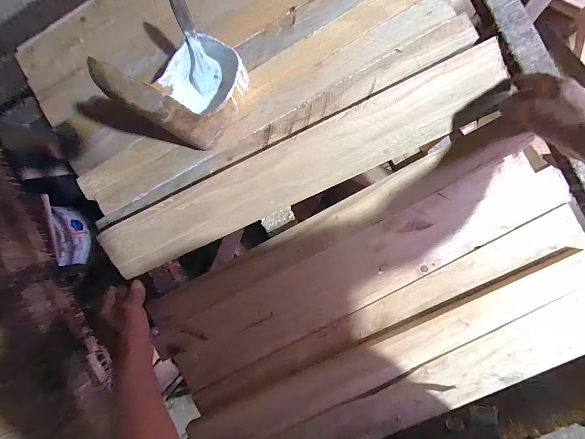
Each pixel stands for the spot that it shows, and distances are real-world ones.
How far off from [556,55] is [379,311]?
103.7cm

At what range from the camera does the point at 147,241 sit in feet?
1.557

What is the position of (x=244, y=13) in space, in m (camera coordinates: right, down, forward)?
(-0.082, -0.348, 0.453)

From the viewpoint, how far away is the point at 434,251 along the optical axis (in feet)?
1.458

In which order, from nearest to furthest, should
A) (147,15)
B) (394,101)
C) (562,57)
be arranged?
(394,101), (147,15), (562,57)

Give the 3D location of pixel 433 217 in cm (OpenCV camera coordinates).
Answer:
(23.3, -0.3, 44.1)

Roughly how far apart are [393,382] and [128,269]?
0.502m

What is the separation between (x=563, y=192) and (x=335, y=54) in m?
0.427

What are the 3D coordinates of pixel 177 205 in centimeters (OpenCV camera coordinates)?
(-19.9, -2.4, 46.3)

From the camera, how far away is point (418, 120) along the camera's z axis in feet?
1.406

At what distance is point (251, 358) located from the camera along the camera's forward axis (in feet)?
1.583

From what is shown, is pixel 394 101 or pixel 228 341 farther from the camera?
pixel 228 341

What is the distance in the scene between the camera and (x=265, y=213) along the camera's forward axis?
1.541 ft

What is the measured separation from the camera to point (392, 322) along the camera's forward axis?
1.489 ft

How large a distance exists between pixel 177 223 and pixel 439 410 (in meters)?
0.555

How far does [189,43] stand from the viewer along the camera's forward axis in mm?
393

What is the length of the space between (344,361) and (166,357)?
32.2 centimetres

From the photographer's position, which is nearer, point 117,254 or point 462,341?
point 462,341

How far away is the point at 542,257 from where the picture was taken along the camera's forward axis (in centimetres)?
42.5

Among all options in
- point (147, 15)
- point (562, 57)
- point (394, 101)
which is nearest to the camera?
point (394, 101)

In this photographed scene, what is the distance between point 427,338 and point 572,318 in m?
0.235

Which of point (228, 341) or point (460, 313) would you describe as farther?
point (228, 341)

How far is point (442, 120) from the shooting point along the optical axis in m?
0.429
